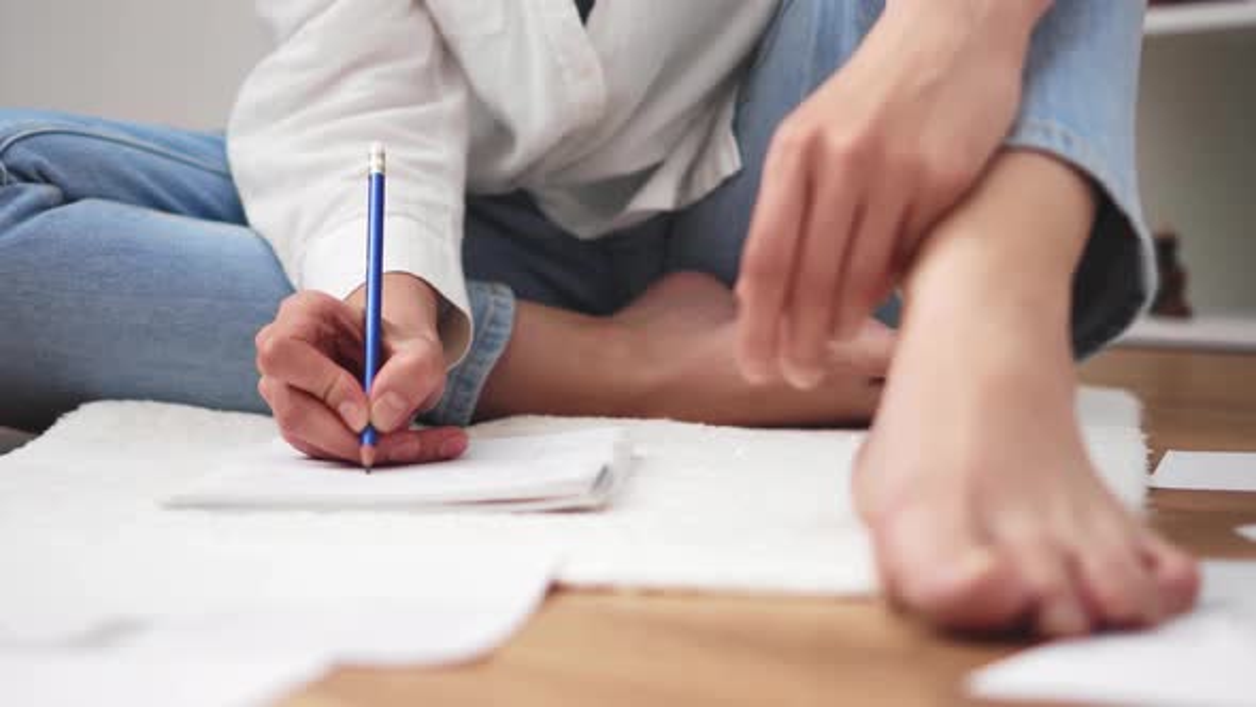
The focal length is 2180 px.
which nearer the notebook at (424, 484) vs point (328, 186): The notebook at (424, 484).
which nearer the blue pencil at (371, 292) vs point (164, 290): The blue pencil at (371, 292).
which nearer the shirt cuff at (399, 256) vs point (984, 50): Point (984, 50).
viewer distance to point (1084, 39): 1066 mm.
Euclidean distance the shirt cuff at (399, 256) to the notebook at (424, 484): 228 mm.
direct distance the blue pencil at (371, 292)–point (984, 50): 349 mm.
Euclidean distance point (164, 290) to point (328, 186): 131 mm.
